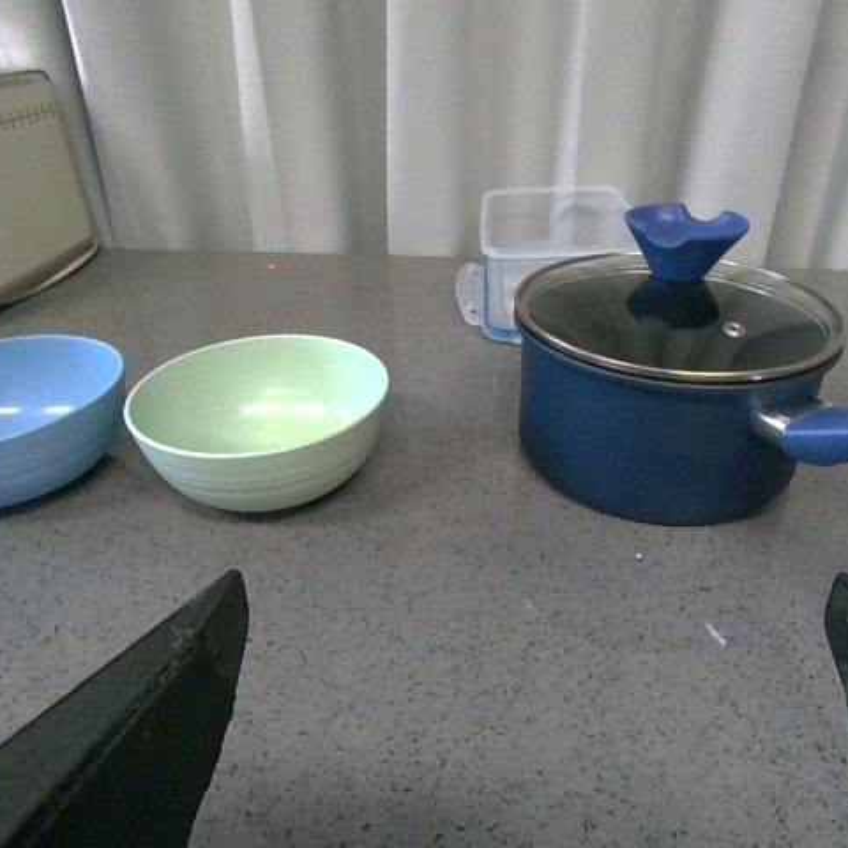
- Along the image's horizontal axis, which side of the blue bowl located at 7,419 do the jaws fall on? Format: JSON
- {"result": "right"}
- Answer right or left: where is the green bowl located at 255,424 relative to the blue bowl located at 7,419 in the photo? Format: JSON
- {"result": "right"}
